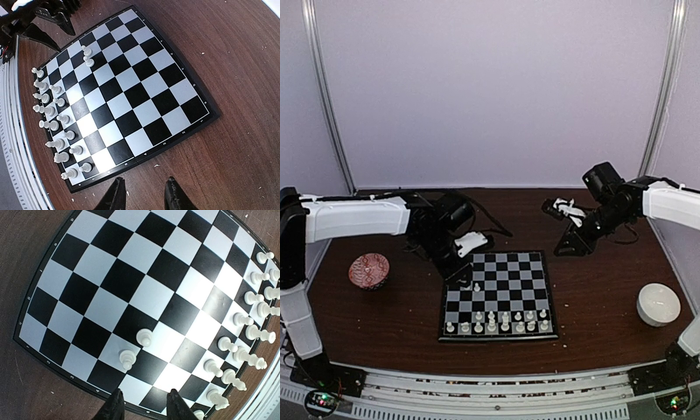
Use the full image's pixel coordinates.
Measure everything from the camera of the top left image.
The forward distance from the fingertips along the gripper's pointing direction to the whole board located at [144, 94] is 150 mm.
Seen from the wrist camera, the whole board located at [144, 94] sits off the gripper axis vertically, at 10 mm up.
